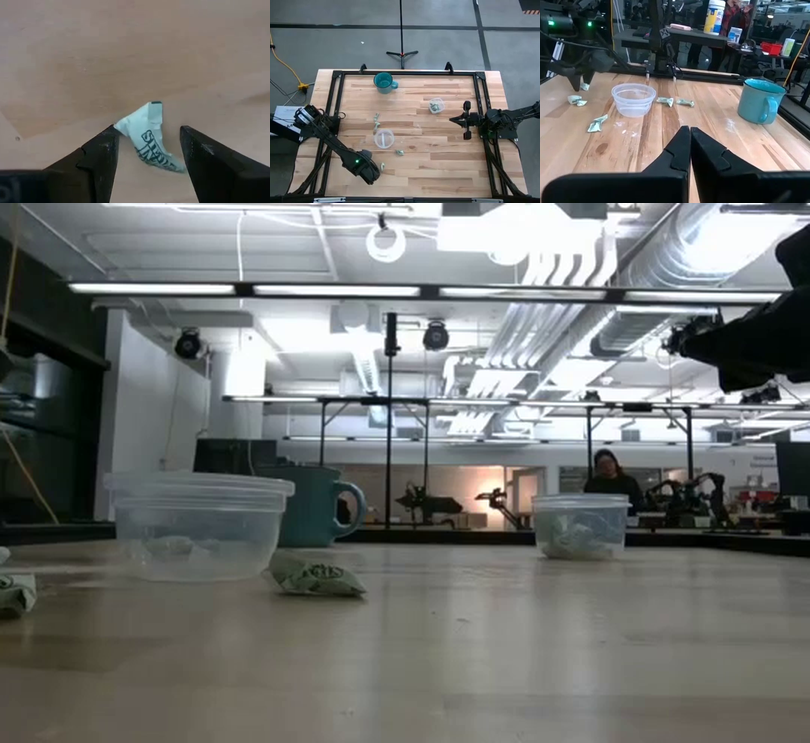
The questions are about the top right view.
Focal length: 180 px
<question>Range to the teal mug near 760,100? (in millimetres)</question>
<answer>456</answer>
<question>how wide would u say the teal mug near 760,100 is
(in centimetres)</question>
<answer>9.5</answer>
